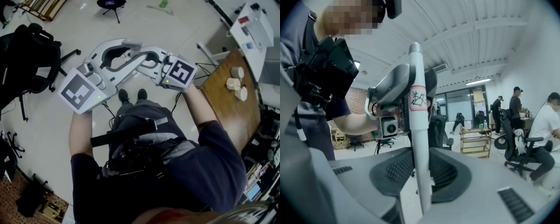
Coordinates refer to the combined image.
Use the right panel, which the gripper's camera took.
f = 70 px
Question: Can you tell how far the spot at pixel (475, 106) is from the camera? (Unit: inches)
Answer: 143.6 inches

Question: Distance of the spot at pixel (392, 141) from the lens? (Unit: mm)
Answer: 2845 millimetres

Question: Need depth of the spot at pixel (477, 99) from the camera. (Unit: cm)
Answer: 354.0 centimetres

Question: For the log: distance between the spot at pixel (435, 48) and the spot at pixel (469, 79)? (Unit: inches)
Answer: 112.9 inches

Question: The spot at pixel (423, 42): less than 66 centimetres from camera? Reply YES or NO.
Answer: NO

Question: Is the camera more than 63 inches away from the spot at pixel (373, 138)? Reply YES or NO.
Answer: YES

